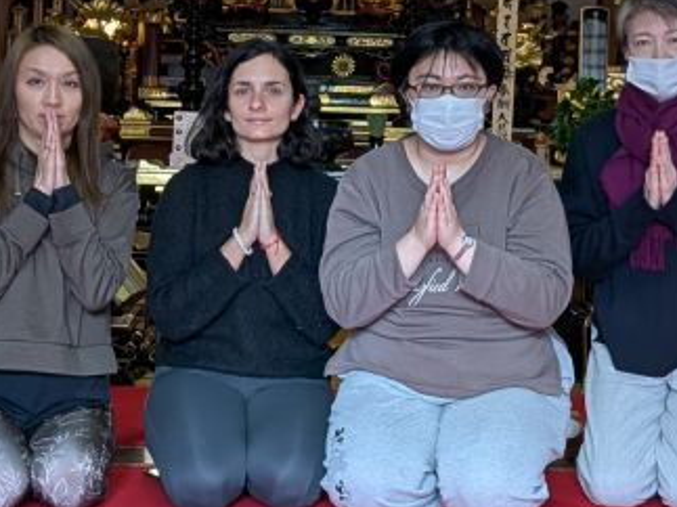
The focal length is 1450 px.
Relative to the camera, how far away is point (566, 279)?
114 inches

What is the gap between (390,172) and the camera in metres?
2.97

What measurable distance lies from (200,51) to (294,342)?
16.9ft

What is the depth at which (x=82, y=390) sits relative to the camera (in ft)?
10.00

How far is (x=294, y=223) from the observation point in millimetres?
3067

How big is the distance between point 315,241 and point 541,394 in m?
0.57

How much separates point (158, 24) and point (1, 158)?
7.00 meters

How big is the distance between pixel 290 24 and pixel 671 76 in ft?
18.7

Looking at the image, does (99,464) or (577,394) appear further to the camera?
(577,394)

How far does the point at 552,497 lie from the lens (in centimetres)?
310

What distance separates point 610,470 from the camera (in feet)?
9.87

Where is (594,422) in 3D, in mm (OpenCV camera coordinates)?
(542, 356, 3079)

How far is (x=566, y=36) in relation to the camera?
11056mm

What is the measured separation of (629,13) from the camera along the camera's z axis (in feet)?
9.88

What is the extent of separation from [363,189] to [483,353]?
1.33 feet

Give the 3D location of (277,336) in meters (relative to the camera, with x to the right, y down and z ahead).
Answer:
(-0.12, 0.17, 3.05)

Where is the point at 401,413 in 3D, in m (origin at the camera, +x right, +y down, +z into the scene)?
(0.13, 0.31, 2.89)

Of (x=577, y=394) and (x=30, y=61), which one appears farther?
(x=577, y=394)

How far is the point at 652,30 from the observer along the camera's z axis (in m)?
2.95

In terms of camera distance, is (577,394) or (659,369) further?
(577,394)

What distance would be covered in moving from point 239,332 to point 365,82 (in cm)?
535
